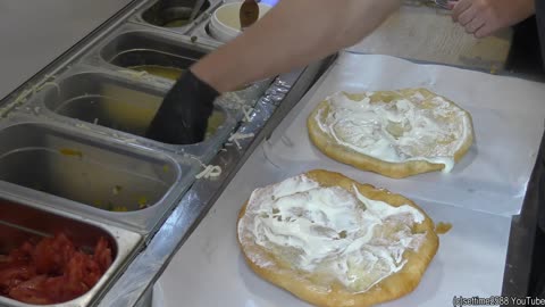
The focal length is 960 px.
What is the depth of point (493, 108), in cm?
141.9
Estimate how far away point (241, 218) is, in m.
1.188
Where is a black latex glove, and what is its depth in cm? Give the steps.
Location: (184, 111)
Opposite edges: (164, 141), (203, 82)
Apparent size = √((203 - 164)² + (141 - 82)²) = 71 px
Actual size ≈ 9.4 cm
Depth = focal length × actual size / apparent size = 960 × 9.4 / 71 = 127.1 cm
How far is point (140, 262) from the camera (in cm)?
109.4
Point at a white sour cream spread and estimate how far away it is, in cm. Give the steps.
Location: (329, 232)
Opposite edges: (243, 216), (416, 248)
Apparent size = √((416 - 243)² + (248 - 216)²) = 176 px
Actual size ≈ 21.6 cm
Depth = focal length × actual size / apparent size = 960 × 21.6 / 176 = 117.8 cm
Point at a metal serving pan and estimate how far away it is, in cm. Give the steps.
Location: (120, 109)
Opposite edges: (41, 91), (227, 137)
Apparent size = √((227 - 41)² + (137 - 91)²) = 192 px
Actual size ≈ 27.6 cm
Depth = focal length × actual size / apparent size = 960 × 27.6 / 192 = 138.0 cm
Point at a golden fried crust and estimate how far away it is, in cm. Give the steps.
Location: (372, 162)
Opposite edges: (310, 138), (464, 154)
Apparent size = √((464 - 310)² + (154 - 138)²) = 155 px
Actual size ≈ 21.0 cm
Depth = focal length × actual size / apparent size = 960 × 21.0 / 155 = 130.1 cm
